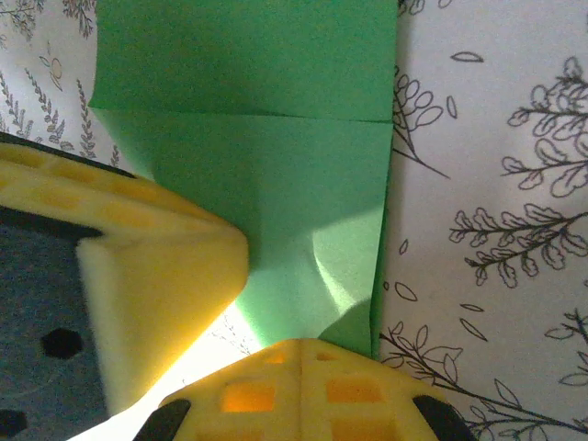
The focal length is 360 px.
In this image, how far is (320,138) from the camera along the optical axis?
7.6 centimetres

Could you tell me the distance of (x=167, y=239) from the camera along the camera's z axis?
0.217 ft

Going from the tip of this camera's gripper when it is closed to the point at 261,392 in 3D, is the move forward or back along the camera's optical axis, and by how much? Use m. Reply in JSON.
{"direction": "back", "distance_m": 0.023}

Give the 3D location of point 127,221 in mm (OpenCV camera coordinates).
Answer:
(-33, 0, 70)

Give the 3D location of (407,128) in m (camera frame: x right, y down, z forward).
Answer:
(0.021, -0.017, 0.067)

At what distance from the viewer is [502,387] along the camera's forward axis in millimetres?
67

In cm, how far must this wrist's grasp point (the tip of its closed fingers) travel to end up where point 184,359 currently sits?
5.7

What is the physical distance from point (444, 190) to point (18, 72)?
0.602 ft

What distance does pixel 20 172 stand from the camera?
0.224ft

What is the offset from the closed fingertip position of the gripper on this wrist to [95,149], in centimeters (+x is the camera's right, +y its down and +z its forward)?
(-7.6, -6.2, 3.9)

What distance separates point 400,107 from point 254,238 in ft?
0.15

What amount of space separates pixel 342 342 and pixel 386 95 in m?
0.06

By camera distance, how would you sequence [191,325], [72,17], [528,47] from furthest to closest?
[72,17], [191,325], [528,47]

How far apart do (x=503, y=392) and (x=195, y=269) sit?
6.4cm

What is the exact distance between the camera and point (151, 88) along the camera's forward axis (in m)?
0.10

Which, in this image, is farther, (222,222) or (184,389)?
(222,222)

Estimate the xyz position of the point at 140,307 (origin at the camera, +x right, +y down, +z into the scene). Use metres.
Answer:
(-0.027, 0.015, 0.062)

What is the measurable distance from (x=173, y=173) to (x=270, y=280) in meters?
0.04

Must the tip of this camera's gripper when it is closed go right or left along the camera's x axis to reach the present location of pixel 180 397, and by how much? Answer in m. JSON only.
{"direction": "left", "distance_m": 0.022}

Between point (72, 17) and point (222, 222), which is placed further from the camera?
point (72, 17)

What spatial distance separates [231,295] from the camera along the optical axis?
0.281ft

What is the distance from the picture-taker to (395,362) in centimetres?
8.0

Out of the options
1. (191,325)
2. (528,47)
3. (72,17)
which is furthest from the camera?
(72,17)

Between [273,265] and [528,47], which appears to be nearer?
[528,47]

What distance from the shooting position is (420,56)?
6.3 cm

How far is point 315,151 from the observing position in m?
0.08

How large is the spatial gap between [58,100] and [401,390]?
0.16 m
